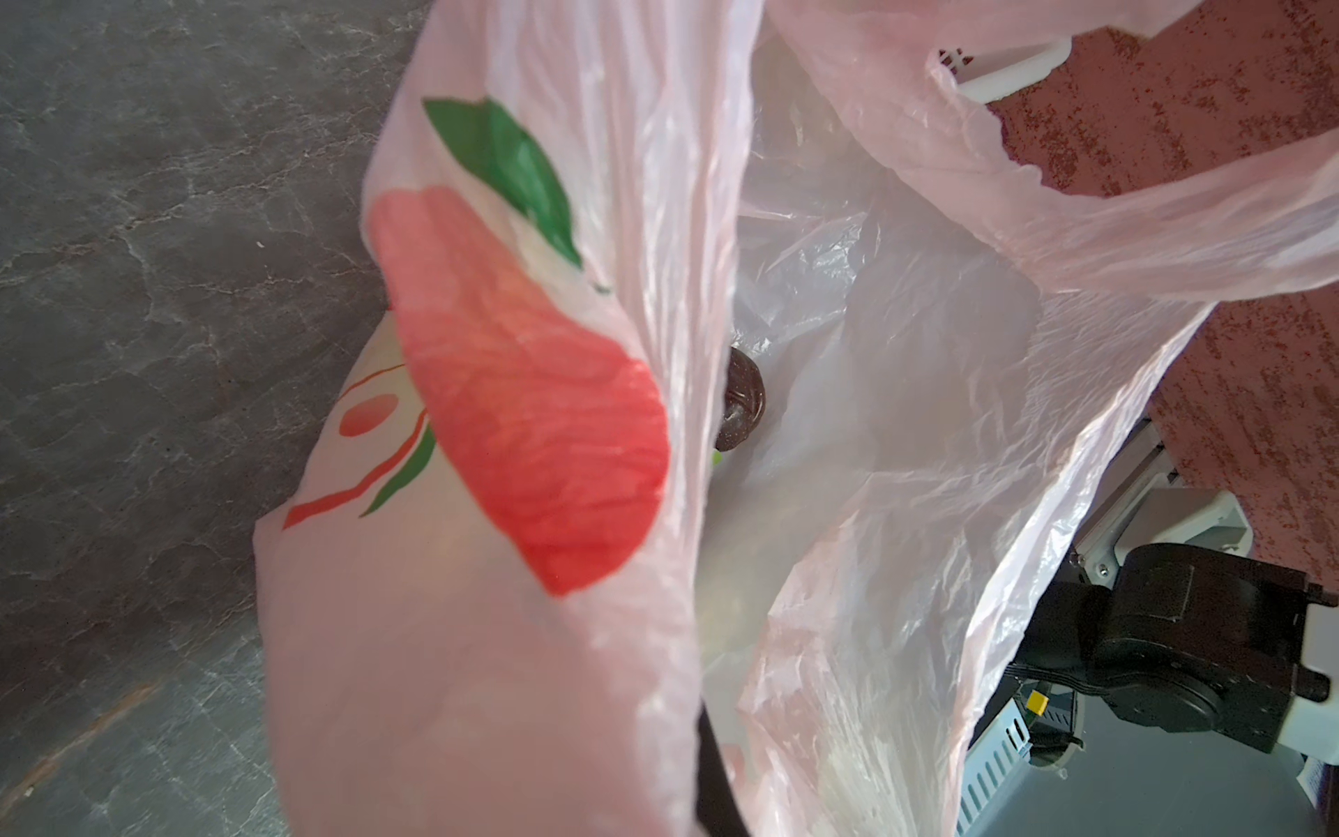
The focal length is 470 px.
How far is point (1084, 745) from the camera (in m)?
0.373
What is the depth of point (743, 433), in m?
0.269
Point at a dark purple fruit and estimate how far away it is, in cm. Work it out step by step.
Position in the image: (743, 398)
Opposite edges: (736, 446), (751, 358)
Apparent span = √((751 - 736)² + (446 - 358)²) = 89 px
Actual span ≈ 4.8 cm
Distance = focal length × actual span / apparent span = 470 × 4.8 / 89 = 25.3 cm
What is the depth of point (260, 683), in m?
0.208
